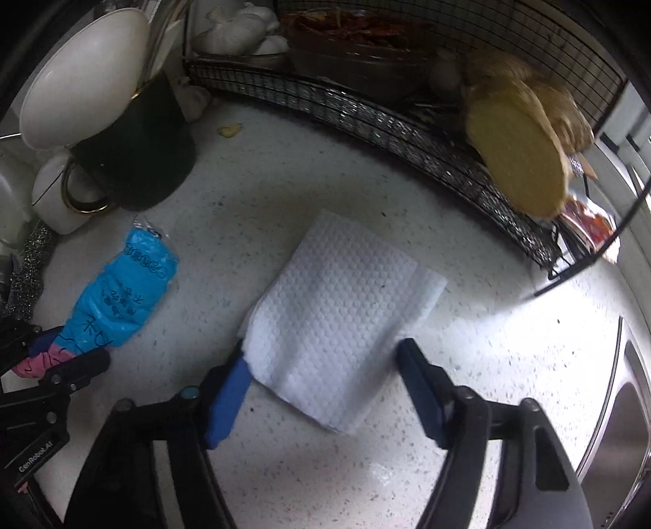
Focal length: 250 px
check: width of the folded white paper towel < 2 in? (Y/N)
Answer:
N
